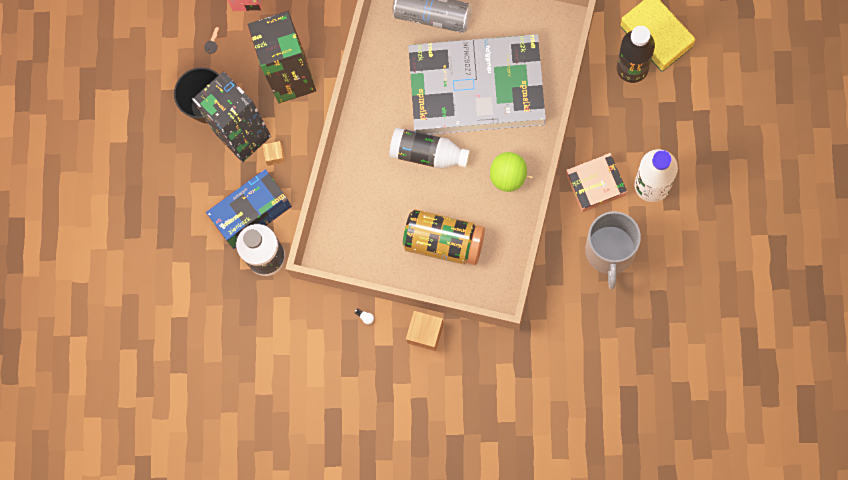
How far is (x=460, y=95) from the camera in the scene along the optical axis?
263.5 centimetres

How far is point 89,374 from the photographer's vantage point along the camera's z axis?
260.2 cm

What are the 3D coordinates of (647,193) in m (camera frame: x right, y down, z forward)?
(0.376, -0.078, 2.568)

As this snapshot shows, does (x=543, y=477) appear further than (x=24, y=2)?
No

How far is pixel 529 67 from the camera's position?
2639 mm

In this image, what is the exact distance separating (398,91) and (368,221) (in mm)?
239

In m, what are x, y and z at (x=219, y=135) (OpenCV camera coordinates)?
(-0.350, -0.179, 2.614)

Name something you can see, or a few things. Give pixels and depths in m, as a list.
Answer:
- mug (612,244): 2.598 m
- block (424,331): 2.537 m

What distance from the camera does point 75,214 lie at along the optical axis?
8.743 feet

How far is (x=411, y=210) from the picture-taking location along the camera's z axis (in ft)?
8.632

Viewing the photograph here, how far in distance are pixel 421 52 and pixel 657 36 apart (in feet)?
1.341

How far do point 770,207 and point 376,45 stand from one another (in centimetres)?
74.0

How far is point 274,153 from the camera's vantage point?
103.82 inches

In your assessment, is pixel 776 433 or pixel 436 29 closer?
pixel 776 433

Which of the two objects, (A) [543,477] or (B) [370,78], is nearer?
(A) [543,477]

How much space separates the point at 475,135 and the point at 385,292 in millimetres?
333

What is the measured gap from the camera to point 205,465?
255.8cm

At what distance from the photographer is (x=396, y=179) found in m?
2.645
